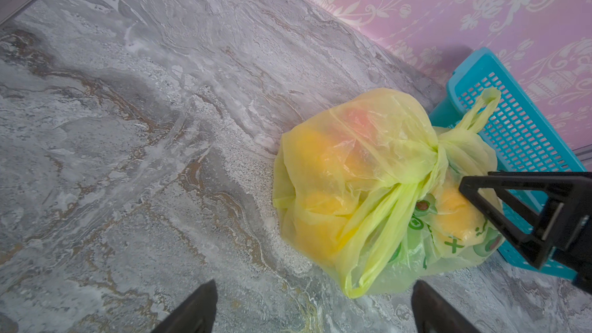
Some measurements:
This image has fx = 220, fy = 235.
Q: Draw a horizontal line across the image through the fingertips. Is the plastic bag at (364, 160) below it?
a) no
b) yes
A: a
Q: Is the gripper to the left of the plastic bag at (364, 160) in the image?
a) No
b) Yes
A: b
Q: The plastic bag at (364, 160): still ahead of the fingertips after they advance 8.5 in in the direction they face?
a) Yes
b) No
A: b
